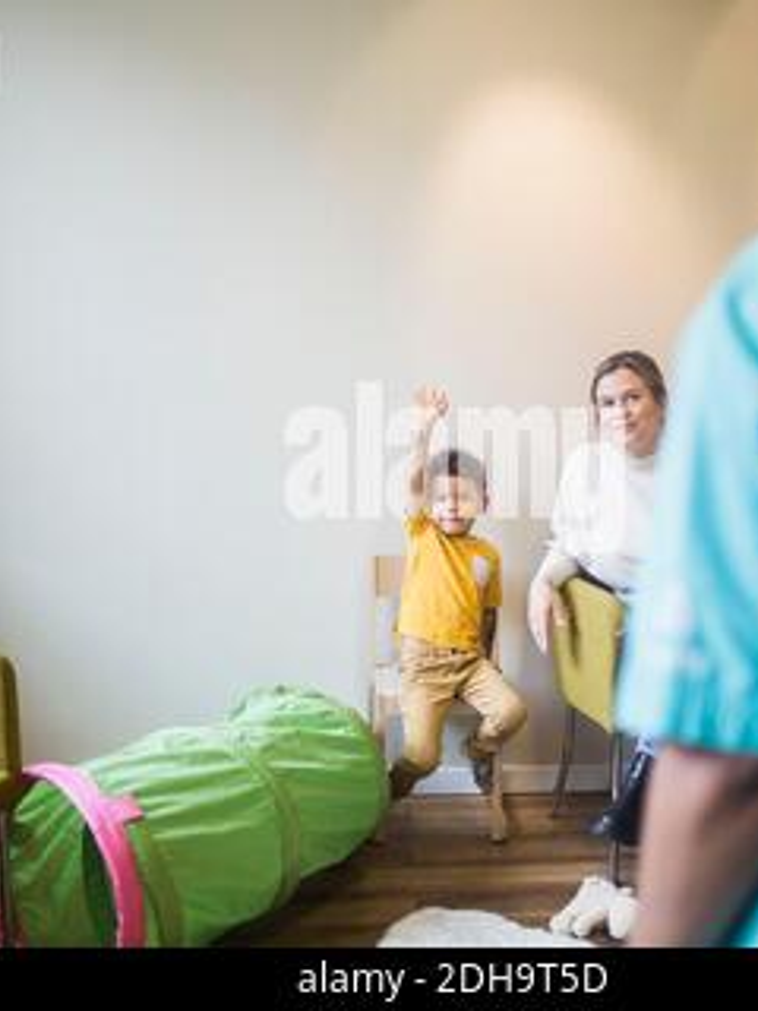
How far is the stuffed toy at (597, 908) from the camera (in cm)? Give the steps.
Edges: (550, 918), (634, 918)
Actual size ≈ 20.4 cm
Size in pixels = 634 − 550 = 84 px
Focal length ≈ 1080 px
Depth = focal length × actual size ÷ size in pixels = 1080 × 20.4 ÷ 84 = 262.3 cm
